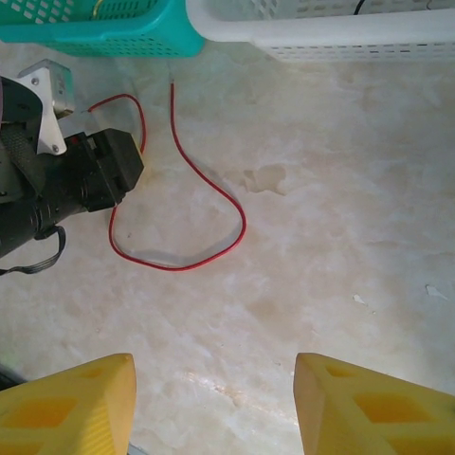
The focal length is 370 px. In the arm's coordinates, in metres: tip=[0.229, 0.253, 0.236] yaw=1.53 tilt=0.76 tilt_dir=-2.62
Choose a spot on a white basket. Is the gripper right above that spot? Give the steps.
White basket: at (295, 30)
Spot straight below the gripper: (342, 319)
Error right in the picture ≈ -0.001 m
Error up in the picture ≈ 0.179 m
Picture right, in the arm's axes = (cos(yaw), sin(yaw)) = (cos(1.53), sin(1.53)) = (0.041, 0.999)
Picture up, in the arm's axes = (-sin(yaw), cos(yaw)) = (-0.999, 0.041)
Move = error right × picture right + error up × picture up = -0.001 × (0.041, 0.999) + 0.179 × (-0.999, 0.041) = (-0.179, 0.006) m
Target = tip + move = (0.229, 0.253) + (-0.179, 0.006) = (0.050, 0.259) m
Distance to move = √((-0.179)² + 0.006²) = 0.179 m
Lined up (within 0.02 m)? 0.179 ≥ 0.02, so no
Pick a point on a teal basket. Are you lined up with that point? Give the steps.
Teal basket: at (76, 27)
Spot straight below the gripper: (342, 319)
Error right in the picture ≈ -0.186 m
Error up in the picture ≈ 0.246 m
Picture right, in the arm's axes = (cos(yaw), sin(yaw)) = (cos(1.53), sin(1.53)) = (0.041, 0.999)
Picture up, in the arm's axes = (-sin(yaw), cos(yaw)) = (-0.999, 0.041)
Move = error right × picture right + error up × picture up = -0.186 × (0.041, 0.999) + 0.246 × (-0.999, 0.041) = (-0.253, -0.176) m
Target = tip + move = (0.229, 0.253) + (-0.253, -0.176) = (-0.024, 0.077) m
Distance to move = √((-0.253)² + (-0.176)²) = 0.308 m
Lined up (within 0.02 m)? 0.308 ≥ 0.02, so no
